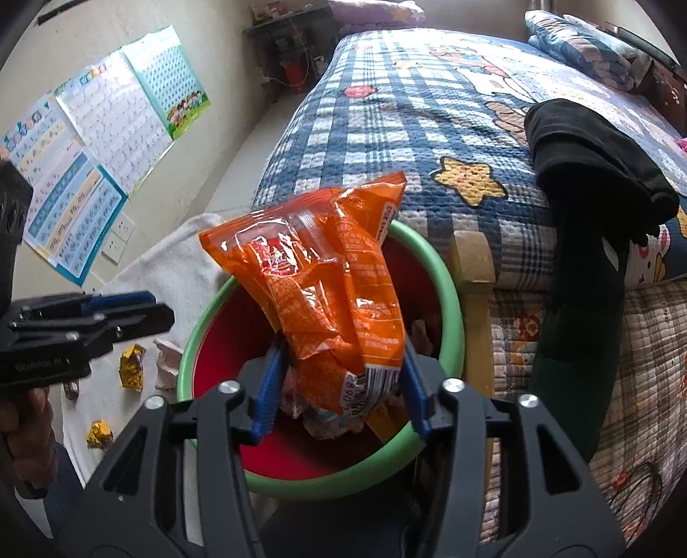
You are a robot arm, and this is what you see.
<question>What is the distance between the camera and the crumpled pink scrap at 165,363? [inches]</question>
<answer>9.8</answer>
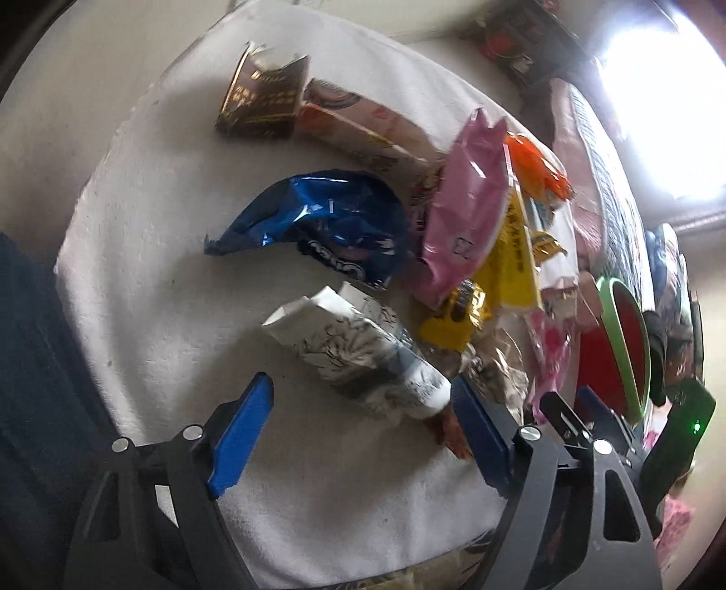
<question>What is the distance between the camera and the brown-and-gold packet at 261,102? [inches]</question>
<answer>5.2</answer>
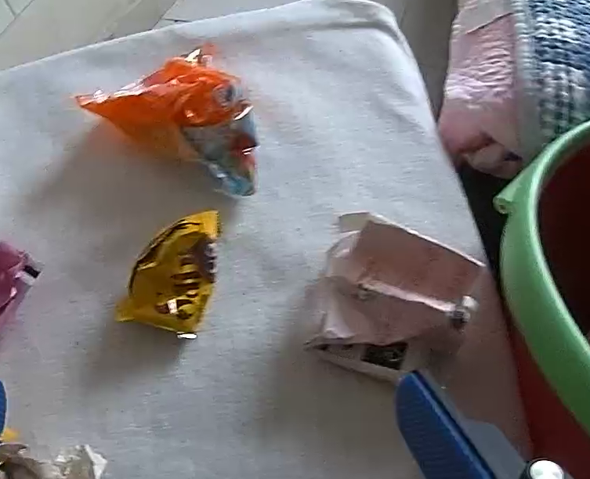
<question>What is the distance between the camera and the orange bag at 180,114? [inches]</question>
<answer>10.5</answer>
